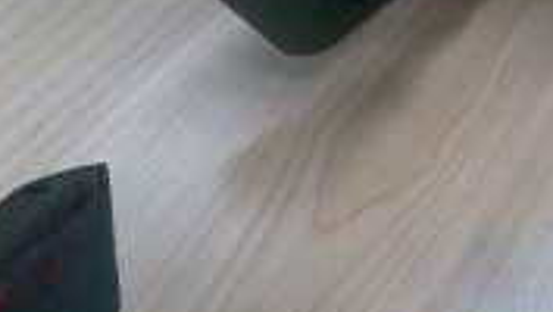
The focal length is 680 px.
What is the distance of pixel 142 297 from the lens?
0.13m

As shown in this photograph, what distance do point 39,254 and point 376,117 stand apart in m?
0.10

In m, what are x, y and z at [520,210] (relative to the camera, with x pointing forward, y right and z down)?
(0.153, 0.057, 0.013)

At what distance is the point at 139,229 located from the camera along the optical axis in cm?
14.0

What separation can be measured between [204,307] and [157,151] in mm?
38

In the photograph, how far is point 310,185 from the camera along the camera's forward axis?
151 mm

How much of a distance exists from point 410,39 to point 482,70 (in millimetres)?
21

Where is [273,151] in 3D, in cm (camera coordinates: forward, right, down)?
(15.5, 0.0, -0.1)

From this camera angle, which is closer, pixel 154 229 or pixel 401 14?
pixel 154 229

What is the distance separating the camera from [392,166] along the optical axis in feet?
0.51

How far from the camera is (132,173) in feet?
0.48

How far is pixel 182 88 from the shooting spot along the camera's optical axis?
0.16 metres

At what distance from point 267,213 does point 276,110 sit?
29 mm

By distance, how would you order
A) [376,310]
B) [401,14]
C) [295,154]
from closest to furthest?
[376,310], [295,154], [401,14]

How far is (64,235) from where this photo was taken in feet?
0.26

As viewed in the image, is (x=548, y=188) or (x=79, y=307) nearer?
(x=79, y=307)

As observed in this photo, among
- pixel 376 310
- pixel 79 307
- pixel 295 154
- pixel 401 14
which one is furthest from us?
pixel 401 14

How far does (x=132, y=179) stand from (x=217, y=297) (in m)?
0.03

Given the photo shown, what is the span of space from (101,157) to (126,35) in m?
0.04

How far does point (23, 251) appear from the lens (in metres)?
0.07

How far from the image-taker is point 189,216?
0.469 ft

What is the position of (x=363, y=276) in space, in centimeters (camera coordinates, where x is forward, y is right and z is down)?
(13.9, 1.8, 2.5)

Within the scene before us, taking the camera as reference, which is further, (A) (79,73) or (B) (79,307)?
(A) (79,73)
